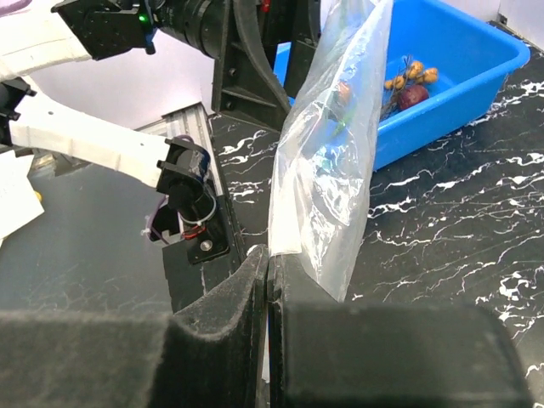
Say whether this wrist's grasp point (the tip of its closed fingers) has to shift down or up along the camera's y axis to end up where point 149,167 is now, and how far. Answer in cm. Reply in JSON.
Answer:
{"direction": "up", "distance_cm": 6.9}

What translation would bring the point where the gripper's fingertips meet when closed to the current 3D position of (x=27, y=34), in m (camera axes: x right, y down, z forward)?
(-0.245, -0.189, 0.233)

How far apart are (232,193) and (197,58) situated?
31.2cm

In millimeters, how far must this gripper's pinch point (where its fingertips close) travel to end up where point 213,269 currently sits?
453

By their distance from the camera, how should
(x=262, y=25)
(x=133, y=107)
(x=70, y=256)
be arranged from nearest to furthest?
(x=262, y=25) → (x=70, y=256) → (x=133, y=107)

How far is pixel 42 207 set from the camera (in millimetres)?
766

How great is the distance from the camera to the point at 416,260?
0.52 m

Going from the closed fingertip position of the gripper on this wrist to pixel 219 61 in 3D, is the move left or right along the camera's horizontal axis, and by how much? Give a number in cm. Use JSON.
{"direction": "left", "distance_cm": 4.2}

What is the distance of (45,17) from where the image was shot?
0.36 m

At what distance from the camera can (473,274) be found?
48.8 cm

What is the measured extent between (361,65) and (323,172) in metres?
0.06

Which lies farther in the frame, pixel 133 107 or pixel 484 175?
pixel 133 107

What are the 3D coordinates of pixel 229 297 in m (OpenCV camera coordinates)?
(-0.010, 0.023, 0.091)

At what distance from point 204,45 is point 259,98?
0.08 m

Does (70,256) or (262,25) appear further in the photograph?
(70,256)

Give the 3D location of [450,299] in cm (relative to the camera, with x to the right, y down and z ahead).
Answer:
(23.8, 12.7, 47.5)

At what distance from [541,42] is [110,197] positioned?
950 millimetres

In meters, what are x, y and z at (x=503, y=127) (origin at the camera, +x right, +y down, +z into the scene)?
(0.411, -0.135, 0.629)

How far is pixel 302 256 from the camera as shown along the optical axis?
0.13m

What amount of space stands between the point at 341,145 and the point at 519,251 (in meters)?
0.47

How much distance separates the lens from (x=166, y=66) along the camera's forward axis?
2.537 feet

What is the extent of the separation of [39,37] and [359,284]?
0.48m

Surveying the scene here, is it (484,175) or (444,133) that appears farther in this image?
(444,133)

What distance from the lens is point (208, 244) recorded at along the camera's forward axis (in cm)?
60.6

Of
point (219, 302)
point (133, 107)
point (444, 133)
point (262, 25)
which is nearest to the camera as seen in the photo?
point (219, 302)

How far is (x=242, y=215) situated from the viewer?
2.104 ft

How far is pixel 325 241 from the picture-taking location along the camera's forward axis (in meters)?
0.14
